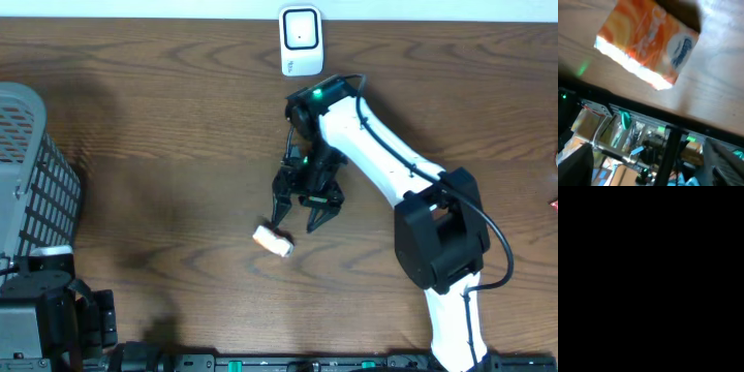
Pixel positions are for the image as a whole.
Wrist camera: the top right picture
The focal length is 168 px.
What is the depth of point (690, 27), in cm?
14.3
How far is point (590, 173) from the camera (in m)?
0.090
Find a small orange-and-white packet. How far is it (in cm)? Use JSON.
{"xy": [646, 43], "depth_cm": 11.7}
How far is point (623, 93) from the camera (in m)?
0.323
